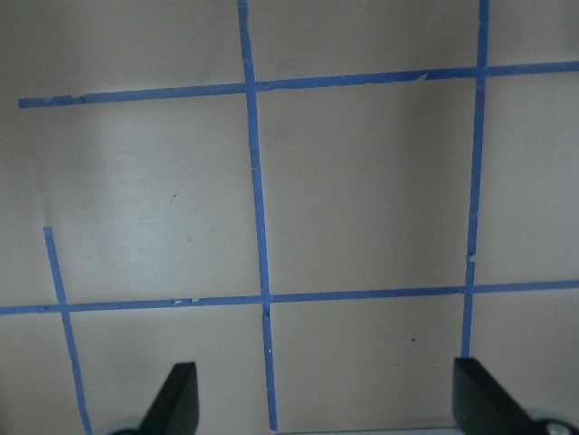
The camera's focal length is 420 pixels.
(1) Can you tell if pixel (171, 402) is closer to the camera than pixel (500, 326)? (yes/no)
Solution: Yes
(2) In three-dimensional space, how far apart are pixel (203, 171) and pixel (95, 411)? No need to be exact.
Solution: About 35 cm
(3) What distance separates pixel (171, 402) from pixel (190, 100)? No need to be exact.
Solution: About 38 cm
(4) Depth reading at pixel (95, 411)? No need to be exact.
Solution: About 55 cm
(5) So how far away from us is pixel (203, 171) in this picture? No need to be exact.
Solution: About 46 cm
